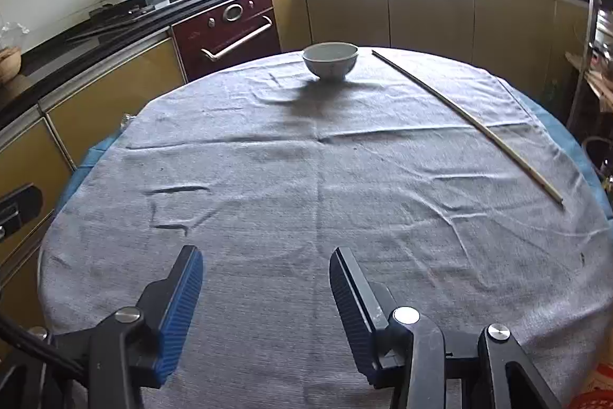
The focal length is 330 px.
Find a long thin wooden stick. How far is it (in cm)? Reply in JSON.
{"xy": [470, 119], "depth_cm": 44.6}
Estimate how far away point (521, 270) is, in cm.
23.8
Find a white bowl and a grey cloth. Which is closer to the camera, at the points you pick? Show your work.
White bowl: pixel (330, 61), depth ≈ 57.4 cm
Grey cloth: pixel (309, 196), depth ≈ 39.0 cm
Compare the depths: 39.0 < 57.4
Closer: grey cloth
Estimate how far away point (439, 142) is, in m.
0.419
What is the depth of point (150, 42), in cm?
77.6
